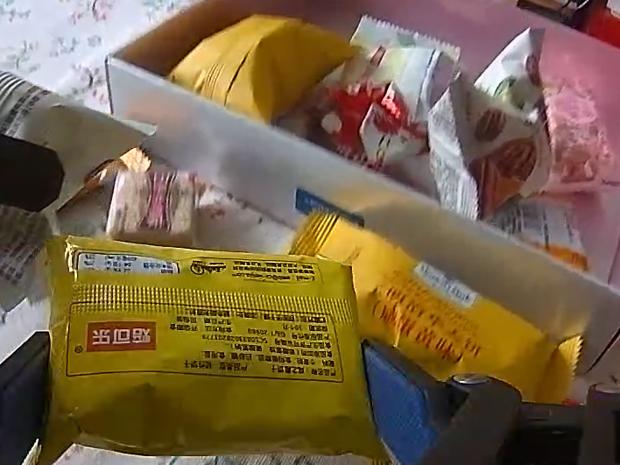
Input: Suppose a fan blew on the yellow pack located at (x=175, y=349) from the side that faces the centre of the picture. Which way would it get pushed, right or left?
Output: Left
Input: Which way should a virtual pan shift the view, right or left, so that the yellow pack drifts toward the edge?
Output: Right
